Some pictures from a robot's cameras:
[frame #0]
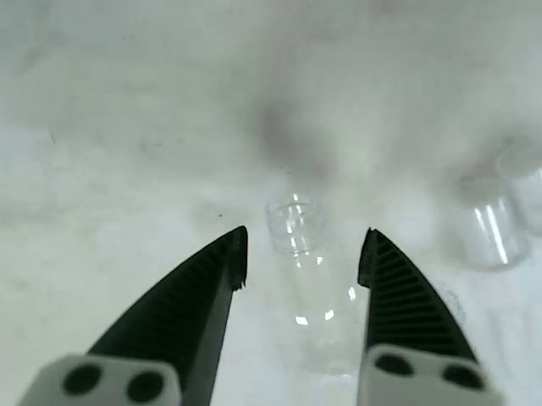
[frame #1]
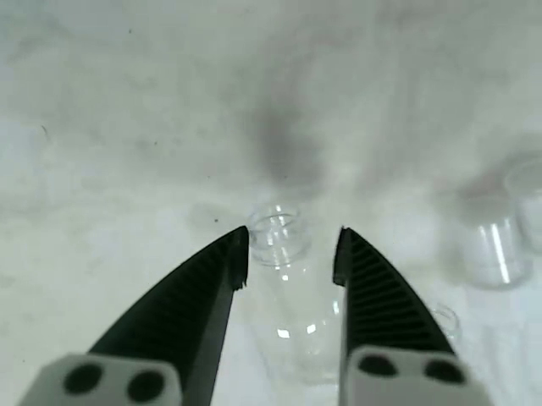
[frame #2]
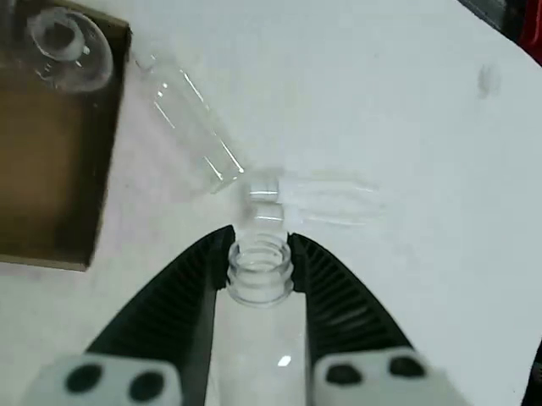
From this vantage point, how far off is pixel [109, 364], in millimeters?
75 millimeters
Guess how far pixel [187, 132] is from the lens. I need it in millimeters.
301 millimeters
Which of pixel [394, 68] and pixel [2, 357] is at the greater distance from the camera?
Pixel [394, 68]
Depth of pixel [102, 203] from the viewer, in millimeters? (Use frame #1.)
153 millimeters
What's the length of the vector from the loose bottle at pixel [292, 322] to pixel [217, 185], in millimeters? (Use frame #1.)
69 millimeters
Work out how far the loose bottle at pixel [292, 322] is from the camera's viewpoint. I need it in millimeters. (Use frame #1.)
165 millimeters
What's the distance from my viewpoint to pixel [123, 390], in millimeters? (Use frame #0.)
72 millimeters
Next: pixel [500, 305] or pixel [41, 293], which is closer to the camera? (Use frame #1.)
Pixel [500, 305]
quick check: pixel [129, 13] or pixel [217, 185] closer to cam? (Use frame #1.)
Pixel [129, 13]
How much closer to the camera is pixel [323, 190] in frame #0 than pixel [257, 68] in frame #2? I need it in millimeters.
175 millimeters
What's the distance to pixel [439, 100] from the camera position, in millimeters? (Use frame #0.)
126 millimeters
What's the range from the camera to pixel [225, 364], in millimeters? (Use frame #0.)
186 millimeters
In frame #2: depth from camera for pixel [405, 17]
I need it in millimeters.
365 millimeters
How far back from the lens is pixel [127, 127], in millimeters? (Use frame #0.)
143 millimeters
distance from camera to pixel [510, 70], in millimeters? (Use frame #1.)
114 millimeters
